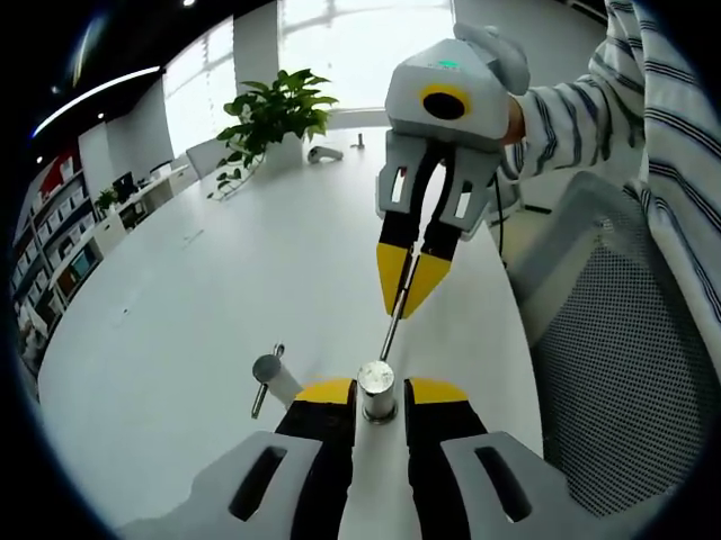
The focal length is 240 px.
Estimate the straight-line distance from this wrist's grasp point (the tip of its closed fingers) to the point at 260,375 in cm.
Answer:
7.0

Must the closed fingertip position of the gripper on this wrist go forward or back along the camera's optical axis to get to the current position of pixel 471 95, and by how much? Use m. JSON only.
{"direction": "back", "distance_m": 0.029}

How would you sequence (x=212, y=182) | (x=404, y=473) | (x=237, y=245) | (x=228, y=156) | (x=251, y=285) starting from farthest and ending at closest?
(x=228, y=156)
(x=212, y=182)
(x=237, y=245)
(x=251, y=285)
(x=404, y=473)

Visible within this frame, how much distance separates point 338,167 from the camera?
64.8 cm

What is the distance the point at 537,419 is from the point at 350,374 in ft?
0.536

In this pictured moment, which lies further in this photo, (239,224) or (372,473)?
(239,224)

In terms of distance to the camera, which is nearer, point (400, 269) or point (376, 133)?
point (400, 269)

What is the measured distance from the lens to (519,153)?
0.592 ft

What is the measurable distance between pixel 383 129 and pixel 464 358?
1.551m

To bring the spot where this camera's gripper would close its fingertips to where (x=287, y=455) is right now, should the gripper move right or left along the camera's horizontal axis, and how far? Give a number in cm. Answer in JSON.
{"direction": "left", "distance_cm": 2.7}

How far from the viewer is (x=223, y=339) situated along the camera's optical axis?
0.209 meters

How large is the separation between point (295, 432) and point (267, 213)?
0.455 metres

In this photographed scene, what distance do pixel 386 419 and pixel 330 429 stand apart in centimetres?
10.6

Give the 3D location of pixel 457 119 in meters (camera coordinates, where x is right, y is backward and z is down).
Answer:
(0.046, -0.107, -0.087)

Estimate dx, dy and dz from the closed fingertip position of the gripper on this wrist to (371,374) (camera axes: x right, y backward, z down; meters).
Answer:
(-0.006, -0.003, -0.007)

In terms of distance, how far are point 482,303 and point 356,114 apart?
2.284 meters

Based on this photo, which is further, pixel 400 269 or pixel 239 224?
pixel 239 224

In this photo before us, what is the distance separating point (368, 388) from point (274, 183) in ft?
2.074

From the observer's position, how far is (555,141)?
148mm

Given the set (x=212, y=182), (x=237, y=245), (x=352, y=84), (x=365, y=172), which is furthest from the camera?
(x=352, y=84)

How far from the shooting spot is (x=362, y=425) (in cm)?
15.0

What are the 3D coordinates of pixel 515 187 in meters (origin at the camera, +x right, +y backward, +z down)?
(0.739, -1.050, -0.472)

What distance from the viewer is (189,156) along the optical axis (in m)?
0.825

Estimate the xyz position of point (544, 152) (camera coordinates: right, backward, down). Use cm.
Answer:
(15.8, -16.0, -11.6)

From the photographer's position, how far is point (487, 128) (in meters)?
0.106

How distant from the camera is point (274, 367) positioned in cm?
12.2

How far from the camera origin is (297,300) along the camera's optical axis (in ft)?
0.818
